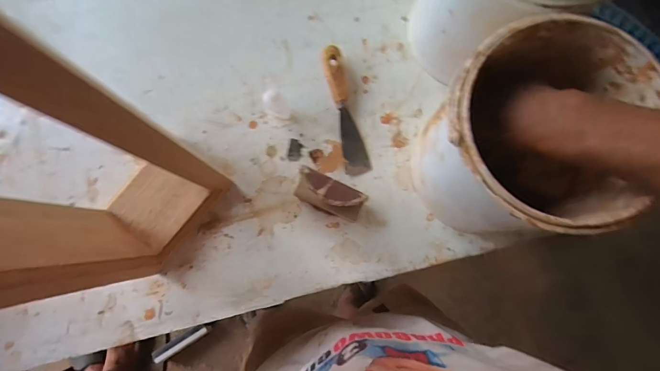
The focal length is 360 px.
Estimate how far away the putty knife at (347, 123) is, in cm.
47.8
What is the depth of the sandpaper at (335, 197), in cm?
45.3
